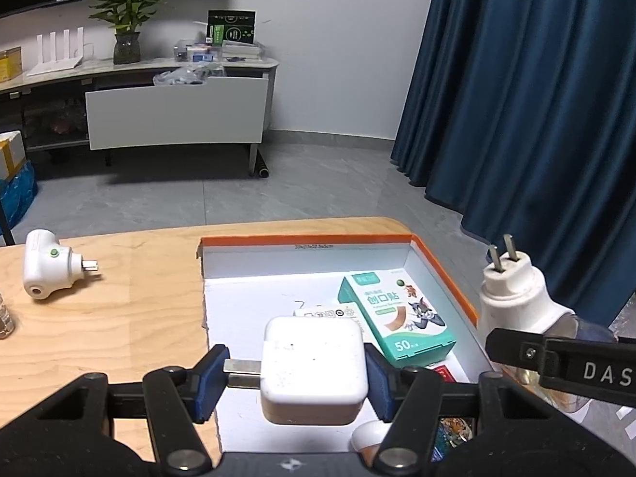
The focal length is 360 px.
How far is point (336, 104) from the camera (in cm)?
159.5
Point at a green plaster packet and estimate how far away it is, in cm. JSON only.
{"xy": [396, 319], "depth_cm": 29.7}
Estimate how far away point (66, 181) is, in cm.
118.6
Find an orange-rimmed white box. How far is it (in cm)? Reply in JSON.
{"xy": [255, 294], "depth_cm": 34.0}
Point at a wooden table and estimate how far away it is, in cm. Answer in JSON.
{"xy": [102, 327], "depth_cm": 28.5}
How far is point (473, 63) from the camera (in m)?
1.075
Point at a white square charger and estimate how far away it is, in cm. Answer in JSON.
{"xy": [313, 375], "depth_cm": 12.6}
